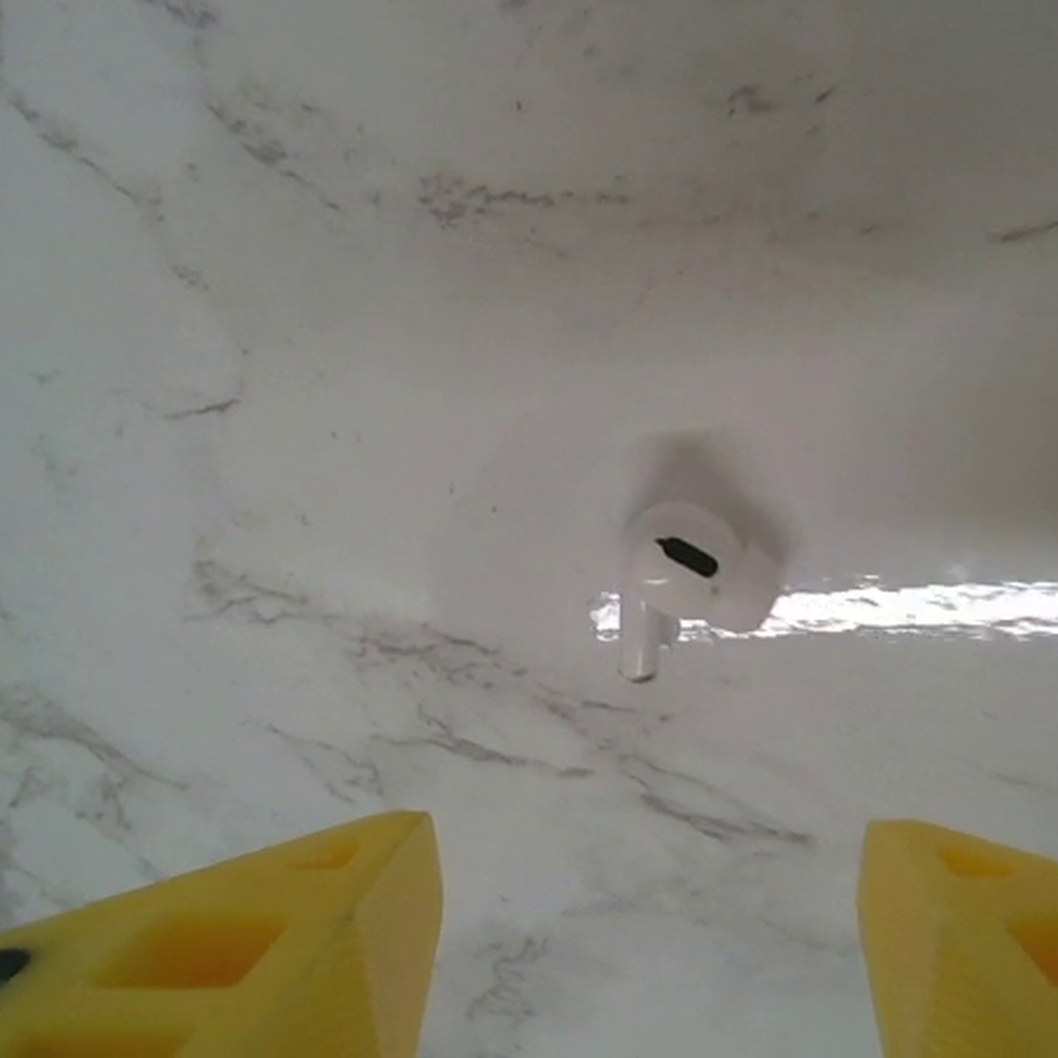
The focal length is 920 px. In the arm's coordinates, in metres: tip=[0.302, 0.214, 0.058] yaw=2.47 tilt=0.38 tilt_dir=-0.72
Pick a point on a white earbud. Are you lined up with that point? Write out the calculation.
White earbud: pixel (688, 569)
Spot straight below the gripper: (772, 626)
Error right in the image ≈ -0.008 m
Error up in the image ≈ 0.014 m
Image right, in the arm's axes = (cos(yaw), sin(yaw)) = (cos(2.47), sin(2.47)) = (-0.783, 0.622)
Image up, in the arm's axes = (-sin(yaw), cos(yaw)) = (-0.622, -0.783)
Move = error right × image right + error up × image up = -0.008 × (-0.783, 0.622) + 0.014 × (-0.622, -0.783) = (-0.002, -0.016) m
Goal = tip + move = (0.302, 0.214) + (-0.002, -0.016) = (0.300, 0.198) m
Length of the move = √((-0.002)² + (-0.016)²) = 0.016 m
Lined up (within 0.02 m)? 0.016 < 0.02, so yes
